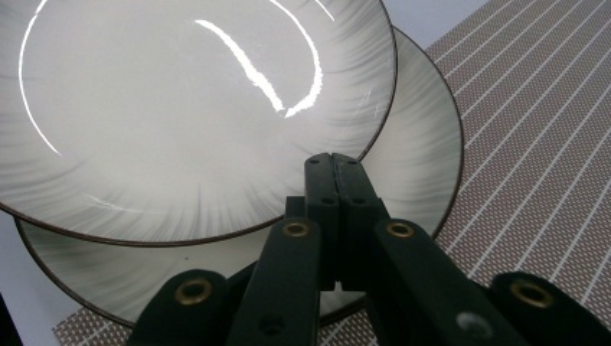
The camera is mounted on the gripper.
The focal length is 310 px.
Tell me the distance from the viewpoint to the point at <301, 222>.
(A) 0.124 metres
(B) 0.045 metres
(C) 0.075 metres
C

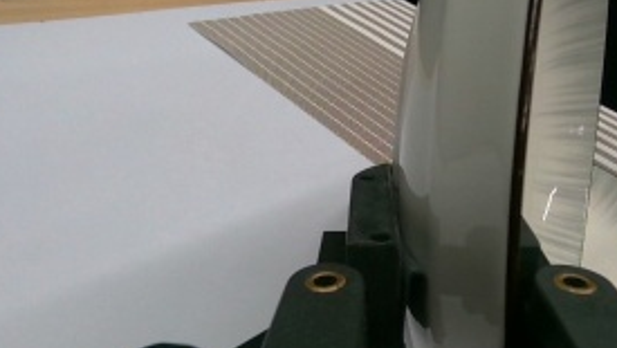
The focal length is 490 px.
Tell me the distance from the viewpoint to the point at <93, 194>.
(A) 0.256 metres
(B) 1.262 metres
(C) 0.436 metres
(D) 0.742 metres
A

